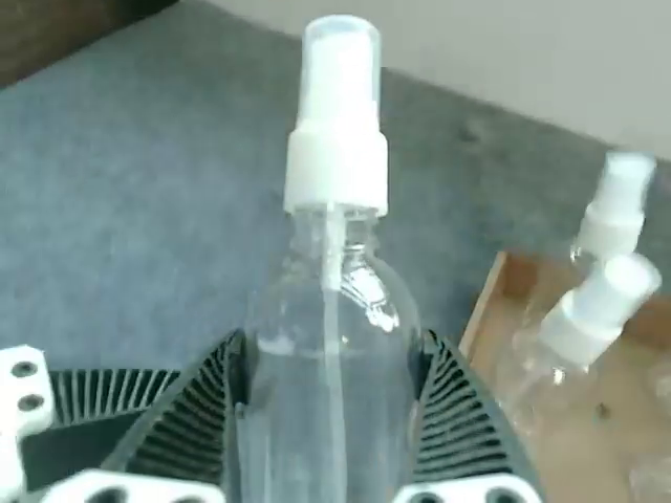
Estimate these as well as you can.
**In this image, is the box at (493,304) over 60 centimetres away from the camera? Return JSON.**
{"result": false}

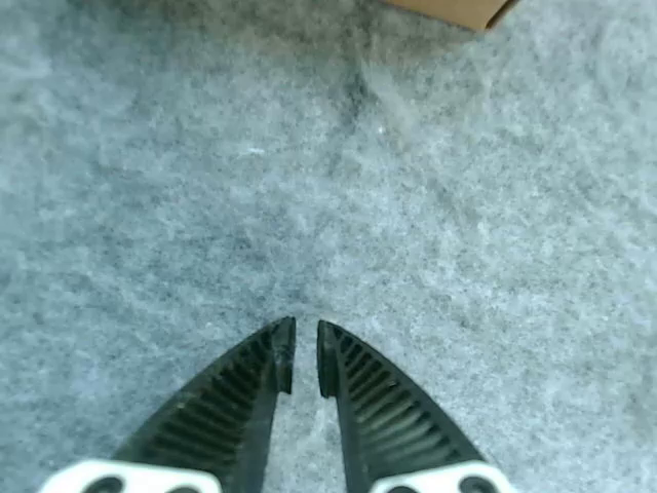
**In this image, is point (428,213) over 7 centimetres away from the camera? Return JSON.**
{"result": true}

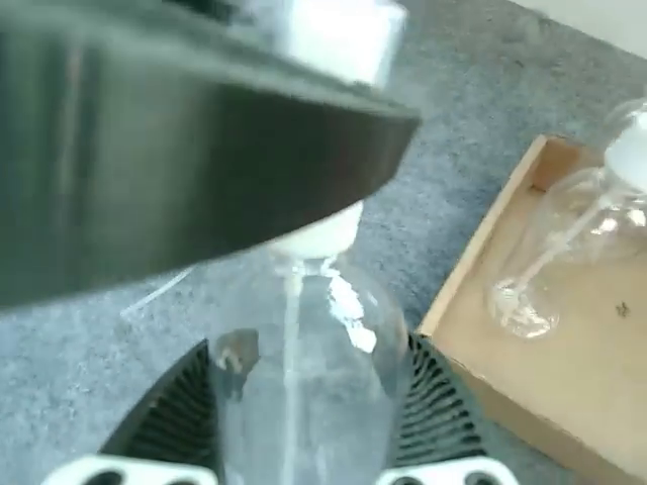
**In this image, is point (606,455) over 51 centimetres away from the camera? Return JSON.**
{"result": false}

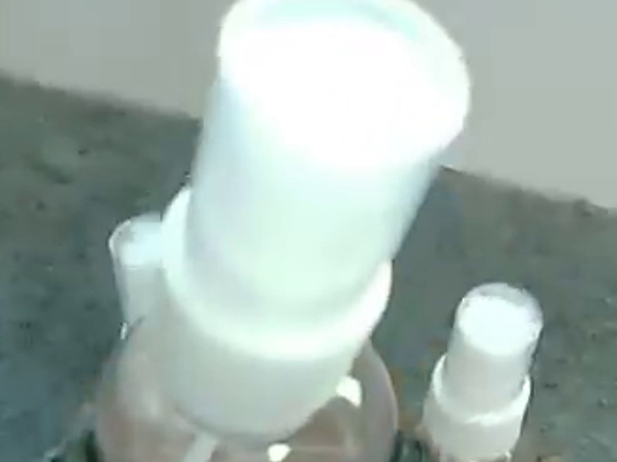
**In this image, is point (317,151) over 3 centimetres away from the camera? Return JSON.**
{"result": true}

